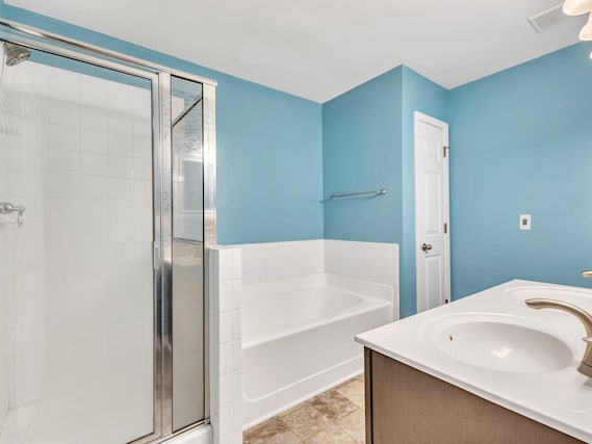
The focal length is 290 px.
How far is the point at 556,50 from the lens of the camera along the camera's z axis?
2.04m

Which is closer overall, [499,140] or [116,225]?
[116,225]

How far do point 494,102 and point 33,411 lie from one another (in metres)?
3.69

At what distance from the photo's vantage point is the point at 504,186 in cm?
229

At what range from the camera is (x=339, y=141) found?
2838 millimetres

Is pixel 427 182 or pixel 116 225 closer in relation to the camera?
pixel 116 225

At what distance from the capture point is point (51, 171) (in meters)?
1.70

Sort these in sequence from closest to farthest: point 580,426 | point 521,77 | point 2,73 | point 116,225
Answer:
point 580,426 < point 2,73 < point 116,225 < point 521,77

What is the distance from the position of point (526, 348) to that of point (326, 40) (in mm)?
2010

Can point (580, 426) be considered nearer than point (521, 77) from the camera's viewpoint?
Yes

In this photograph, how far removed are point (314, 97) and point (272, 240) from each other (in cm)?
148

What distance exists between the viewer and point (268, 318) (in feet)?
8.10

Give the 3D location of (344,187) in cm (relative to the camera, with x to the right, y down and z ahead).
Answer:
(47, -33, 280)

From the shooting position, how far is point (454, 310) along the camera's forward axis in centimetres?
112

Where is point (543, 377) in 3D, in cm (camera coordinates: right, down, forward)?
(56, 35, 65)

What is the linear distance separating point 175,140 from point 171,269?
62 centimetres

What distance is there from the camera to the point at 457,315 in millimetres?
1071

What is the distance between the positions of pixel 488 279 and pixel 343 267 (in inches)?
47.0

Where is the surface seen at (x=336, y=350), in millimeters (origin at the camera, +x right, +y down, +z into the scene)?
(274, 876, 1960)

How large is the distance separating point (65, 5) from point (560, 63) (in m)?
3.16

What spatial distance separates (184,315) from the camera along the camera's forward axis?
4.60 feet

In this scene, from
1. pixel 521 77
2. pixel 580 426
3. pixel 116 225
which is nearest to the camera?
pixel 580 426

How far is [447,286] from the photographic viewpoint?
2646 millimetres
